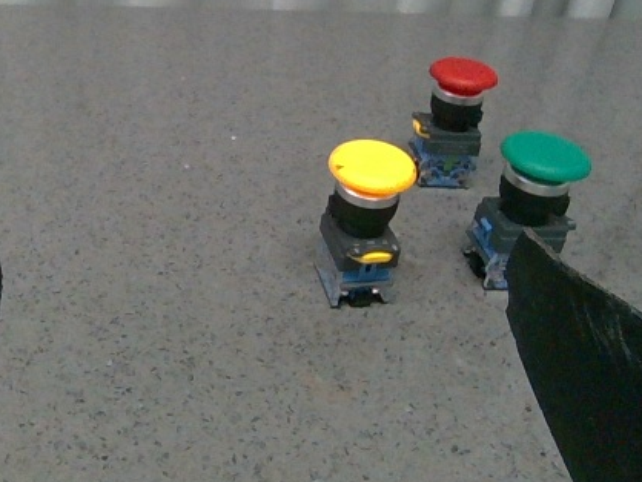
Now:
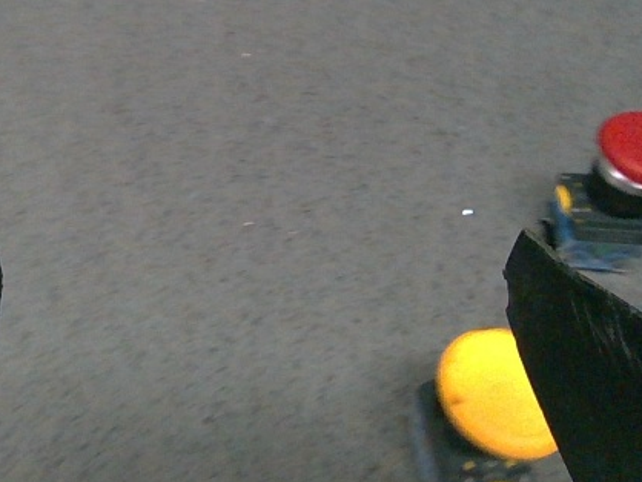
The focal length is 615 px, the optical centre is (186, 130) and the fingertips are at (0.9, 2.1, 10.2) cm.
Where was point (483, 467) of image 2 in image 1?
[365, 244]
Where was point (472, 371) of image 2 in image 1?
[351, 153]
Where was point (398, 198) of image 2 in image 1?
[303, 153]
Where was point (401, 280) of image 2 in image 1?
[308, 194]
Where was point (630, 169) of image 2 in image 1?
[452, 82]
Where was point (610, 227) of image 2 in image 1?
[449, 140]
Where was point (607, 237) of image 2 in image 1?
[449, 148]
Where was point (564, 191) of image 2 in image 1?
[416, 122]
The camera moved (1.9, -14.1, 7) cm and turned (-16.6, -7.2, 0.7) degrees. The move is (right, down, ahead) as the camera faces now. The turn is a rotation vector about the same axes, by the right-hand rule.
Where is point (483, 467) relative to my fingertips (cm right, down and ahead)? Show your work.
In image 1: (365, 244)
Lens distortion: small
With the camera's turn undone = (365, 244) rotated by (16.6, 7.2, -0.7) degrees = (451, 62)
Shift in y = 62 - 467 = -405 px
Pixels from centre = 62 - 130 = -68 px
Depth = (focal length * move down - pixels from centre * move ahead) / shift = (615 * (-14.1) - (-68) * 7) / (-405) = (-8671.5 - (-476)) / (-405) = -8195.5 / (-405) = 20.2 cm
Right of the camera ≈ 9.9 cm
Down from the camera ≈ 11.2 cm
Offset = (right, down, depth) - fingertips = (9.9, 11.2, 20.2) - (0.9, 2.1, 10.2) = (9.0, 9.1, 10.0) cm
Between the fingers? no
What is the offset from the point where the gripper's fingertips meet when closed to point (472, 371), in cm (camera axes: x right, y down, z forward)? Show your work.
In image 1: (351, 153)
Lens distortion: small
With the camera's turn undone = (351, 153) rotated by (16.6, 7.2, -0.7) degrees = (444, -35)
Shift in y = -35 - 371 = -406 px
Pixels from centre = -35 - 130 = -165 px
Depth = (focal length * move down - pixels from centre * move ahead) / shift = (615 * (-14.1) - (-165) * 7) / (-406) = (-8671.5 - (-1155)) / (-406) = -7516.5 / (-406) = 18.5 cm
Right of the camera = (x - centre x) * depth / focal length = (472 - 186) * 18.5 / 615 = 8.6 cm
Down from the camera = (y - centre y) * depth / focal length = (371 - 130) * 18.5 / 615 = 7.2 cm
Offset = (right, down, depth) - fingertips = (8.6, 7.2, 18.5) - (0.9, 2.1, 10.2) = (7.7, 5.1, 8.3) cm
Between the fingers? no
